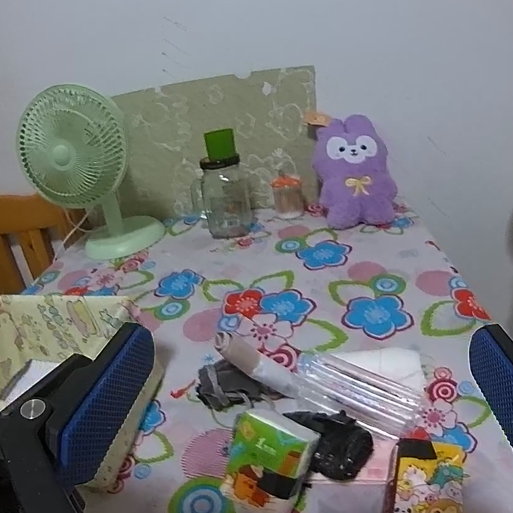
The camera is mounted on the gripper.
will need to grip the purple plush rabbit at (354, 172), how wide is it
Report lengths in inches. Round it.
5 in or so.
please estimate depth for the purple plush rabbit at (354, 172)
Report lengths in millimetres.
It's roughly 658 mm from the lens.
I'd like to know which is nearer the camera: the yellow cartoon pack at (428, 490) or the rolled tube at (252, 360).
Should be the yellow cartoon pack.
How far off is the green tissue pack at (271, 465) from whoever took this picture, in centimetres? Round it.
Depth: 21 cm.
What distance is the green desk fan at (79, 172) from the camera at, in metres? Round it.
0.54 m or so.
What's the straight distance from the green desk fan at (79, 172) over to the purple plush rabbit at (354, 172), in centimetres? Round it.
Best guess: 47 cm.
